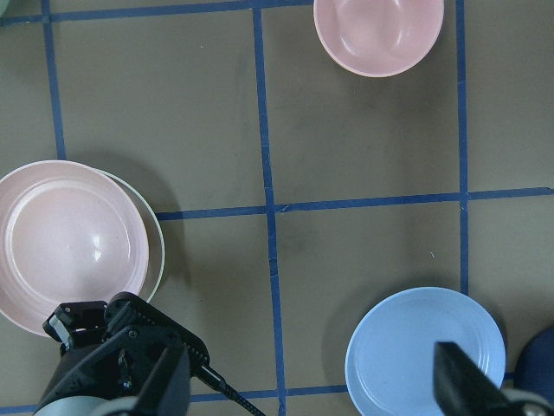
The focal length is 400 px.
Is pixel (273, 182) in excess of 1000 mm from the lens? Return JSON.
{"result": false}
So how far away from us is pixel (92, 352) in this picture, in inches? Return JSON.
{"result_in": 12.3}
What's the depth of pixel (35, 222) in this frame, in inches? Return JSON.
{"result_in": 19.0}
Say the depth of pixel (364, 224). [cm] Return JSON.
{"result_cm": 49.8}
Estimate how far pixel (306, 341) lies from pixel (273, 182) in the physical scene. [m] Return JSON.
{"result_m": 0.208}
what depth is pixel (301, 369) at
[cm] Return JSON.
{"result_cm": 51.7}
